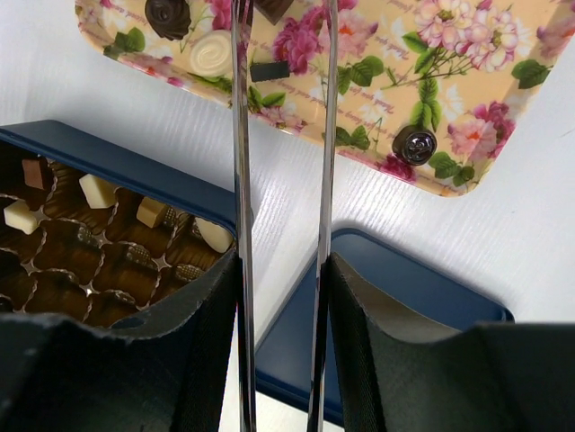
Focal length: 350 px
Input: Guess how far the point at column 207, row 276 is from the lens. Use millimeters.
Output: Looks like 109 mm.
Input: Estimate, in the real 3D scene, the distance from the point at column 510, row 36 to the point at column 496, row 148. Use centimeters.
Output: About 7.2 cm.
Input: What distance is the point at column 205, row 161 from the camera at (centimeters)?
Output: It's 26.5 cm away.
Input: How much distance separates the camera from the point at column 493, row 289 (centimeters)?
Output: Roughly 29.7 cm.
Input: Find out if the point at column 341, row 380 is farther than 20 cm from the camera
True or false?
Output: false
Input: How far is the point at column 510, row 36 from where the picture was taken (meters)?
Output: Estimated at 0.228 m.
